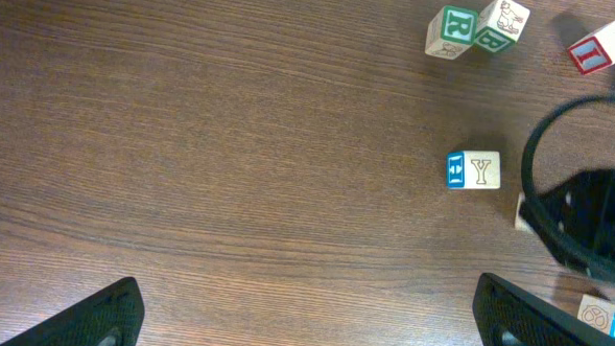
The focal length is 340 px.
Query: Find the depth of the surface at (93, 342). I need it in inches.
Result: 3.0 inches
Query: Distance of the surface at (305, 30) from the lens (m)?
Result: 0.302 meters
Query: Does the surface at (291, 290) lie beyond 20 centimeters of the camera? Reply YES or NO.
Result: YES
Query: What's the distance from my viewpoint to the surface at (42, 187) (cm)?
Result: 27.8 centimeters
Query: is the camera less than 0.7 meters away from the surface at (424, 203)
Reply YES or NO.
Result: YES
